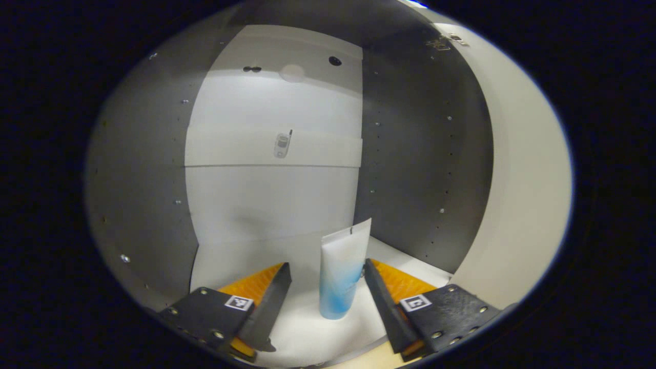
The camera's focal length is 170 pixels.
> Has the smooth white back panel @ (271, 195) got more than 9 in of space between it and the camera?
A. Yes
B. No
A
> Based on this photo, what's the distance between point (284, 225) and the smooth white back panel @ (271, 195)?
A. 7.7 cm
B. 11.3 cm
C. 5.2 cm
A
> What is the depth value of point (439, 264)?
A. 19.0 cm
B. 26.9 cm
A
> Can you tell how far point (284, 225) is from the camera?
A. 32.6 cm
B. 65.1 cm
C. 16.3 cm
A
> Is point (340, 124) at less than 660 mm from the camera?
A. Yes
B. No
A
